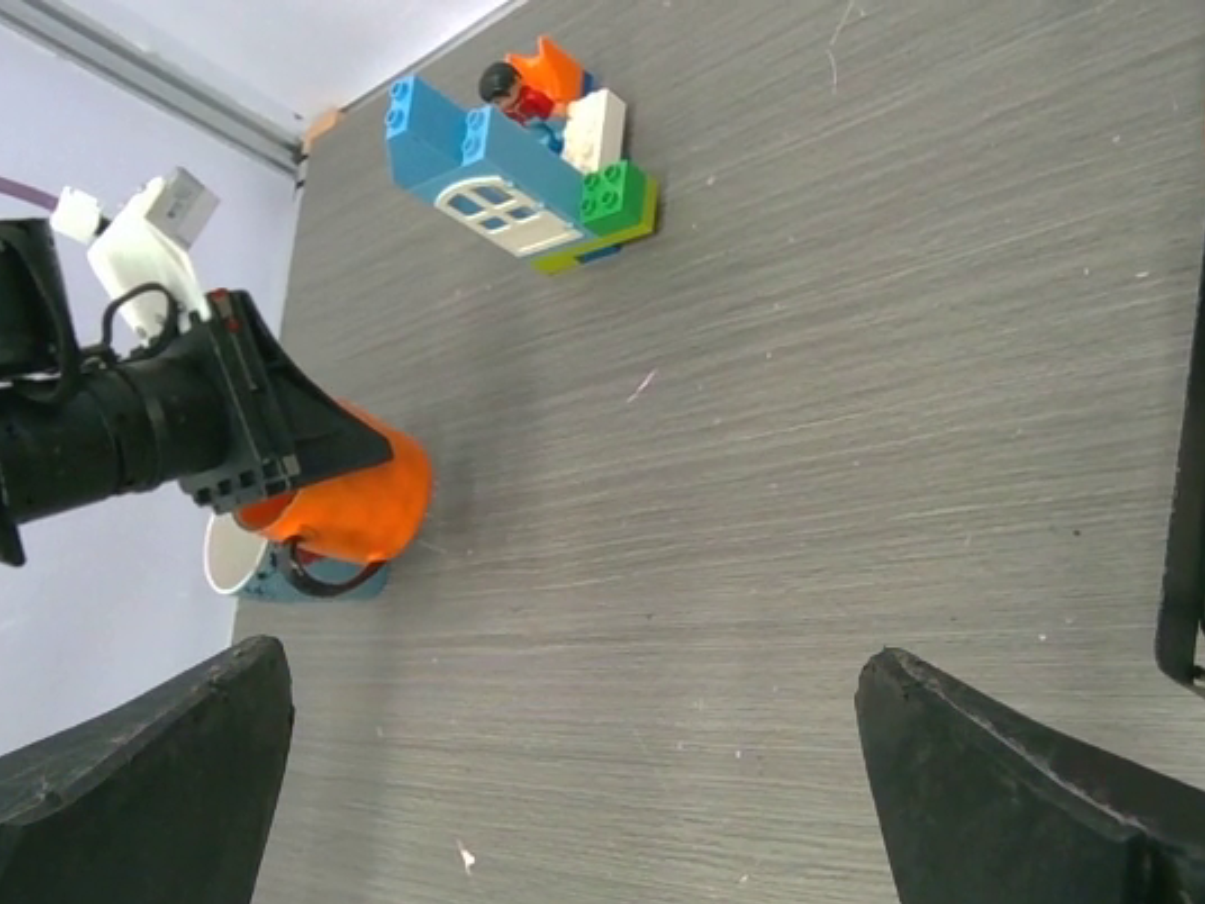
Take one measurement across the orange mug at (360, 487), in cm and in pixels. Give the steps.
Physical span ~ 9.1 cm
Endpoints: (302, 549), (409, 437)
Span in pixels = sqrt((409 - 302)**2 + (549 - 437)**2) = 155 px
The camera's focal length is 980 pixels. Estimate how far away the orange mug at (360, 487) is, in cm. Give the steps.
Depth = focal length * physical span / span in pixels = 980 * 9.1 / 155 = 57.5 cm
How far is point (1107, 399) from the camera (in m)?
0.382
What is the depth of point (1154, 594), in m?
0.357
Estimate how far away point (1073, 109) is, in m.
0.414
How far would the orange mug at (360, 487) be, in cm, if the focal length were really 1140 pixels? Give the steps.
Depth = focal length * physical span / span in pixels = 1140 * 9.1 / 155 = 66.9 cm
